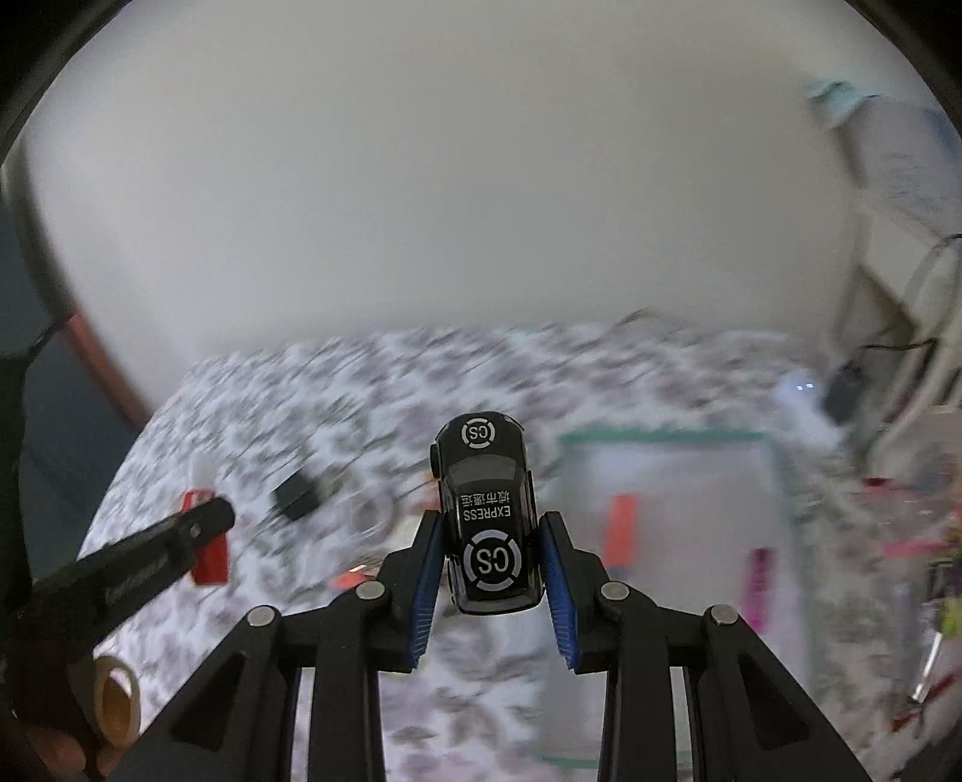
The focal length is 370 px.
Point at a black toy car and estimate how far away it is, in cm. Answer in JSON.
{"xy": [485, 510], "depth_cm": 11.0}
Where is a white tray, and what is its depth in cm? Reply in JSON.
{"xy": [661, 438], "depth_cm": 34.4}
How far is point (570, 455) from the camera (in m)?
0.361
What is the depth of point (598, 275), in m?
0.483
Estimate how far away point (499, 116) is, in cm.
34.0
